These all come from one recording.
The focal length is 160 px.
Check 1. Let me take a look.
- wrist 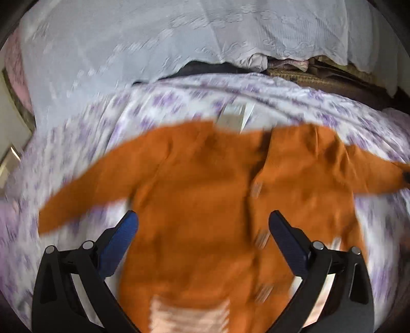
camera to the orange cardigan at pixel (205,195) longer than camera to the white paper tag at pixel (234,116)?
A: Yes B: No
B: No
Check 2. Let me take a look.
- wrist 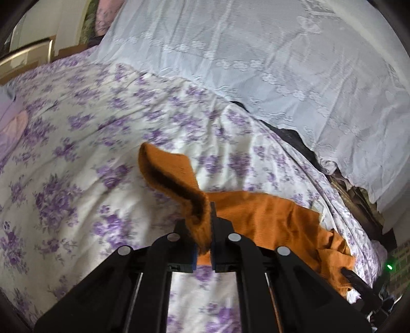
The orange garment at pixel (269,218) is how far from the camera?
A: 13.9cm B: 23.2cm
B: 23.2cm
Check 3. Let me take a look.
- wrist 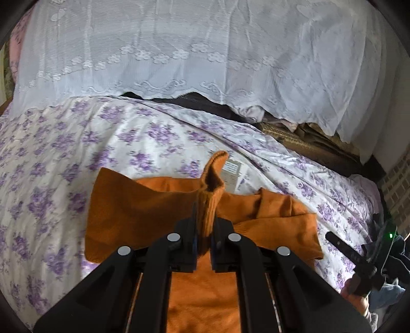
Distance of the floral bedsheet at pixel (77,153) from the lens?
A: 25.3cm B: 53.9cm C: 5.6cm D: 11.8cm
A: 25.3cm
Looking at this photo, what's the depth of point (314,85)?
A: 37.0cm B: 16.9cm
A: 37.0cm
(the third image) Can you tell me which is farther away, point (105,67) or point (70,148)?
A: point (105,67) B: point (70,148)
A: point (105,67)
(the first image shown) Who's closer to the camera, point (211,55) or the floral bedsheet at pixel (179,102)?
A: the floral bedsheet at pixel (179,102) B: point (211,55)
A: the floral bedsheet at pixel (179,102)
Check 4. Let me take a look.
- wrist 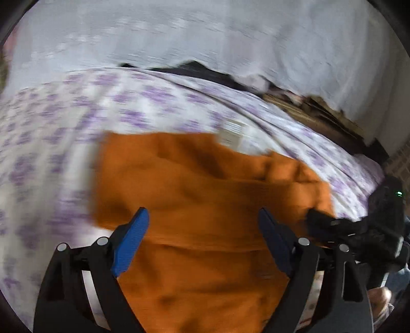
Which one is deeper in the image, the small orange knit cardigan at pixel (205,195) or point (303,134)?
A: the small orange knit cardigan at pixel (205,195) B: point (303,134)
B: point (303,134)
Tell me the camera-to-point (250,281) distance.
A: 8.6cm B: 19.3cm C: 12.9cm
C: 12.9cm
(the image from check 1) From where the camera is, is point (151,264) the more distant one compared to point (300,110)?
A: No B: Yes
A: No
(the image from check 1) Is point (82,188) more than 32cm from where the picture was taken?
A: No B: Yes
A: No
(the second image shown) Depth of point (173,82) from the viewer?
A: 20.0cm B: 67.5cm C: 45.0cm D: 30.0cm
C: 45.0cm
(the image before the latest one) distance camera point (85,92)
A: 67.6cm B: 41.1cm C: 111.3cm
B: 41.1cm
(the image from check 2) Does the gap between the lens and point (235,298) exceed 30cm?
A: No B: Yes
A: No
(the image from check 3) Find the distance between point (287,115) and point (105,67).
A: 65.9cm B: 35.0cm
A: 65.9cm
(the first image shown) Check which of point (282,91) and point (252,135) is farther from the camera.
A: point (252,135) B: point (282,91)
B: point (282,91)
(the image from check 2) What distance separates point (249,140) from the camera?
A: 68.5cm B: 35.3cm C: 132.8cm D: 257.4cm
B: 35.3cm
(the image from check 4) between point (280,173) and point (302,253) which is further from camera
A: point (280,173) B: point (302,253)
A: point (280,173)
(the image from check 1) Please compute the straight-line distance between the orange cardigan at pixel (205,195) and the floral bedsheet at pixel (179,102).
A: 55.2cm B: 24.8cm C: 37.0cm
B: 24.8cm
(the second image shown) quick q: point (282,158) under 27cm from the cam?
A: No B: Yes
A: No
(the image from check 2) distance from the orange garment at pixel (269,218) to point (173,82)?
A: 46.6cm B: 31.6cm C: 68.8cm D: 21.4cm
A: 46.6cm
